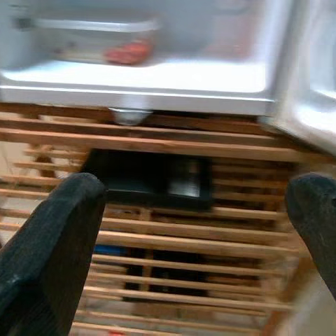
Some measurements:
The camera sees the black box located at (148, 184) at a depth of 50.0 centimeters.
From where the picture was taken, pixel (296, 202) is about 9.4 centimeters away.
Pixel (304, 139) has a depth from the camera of 32.1 centimeters.
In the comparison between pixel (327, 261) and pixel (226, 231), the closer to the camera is pixel (327, 261).
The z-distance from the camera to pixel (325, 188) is 8.0 centimeters.
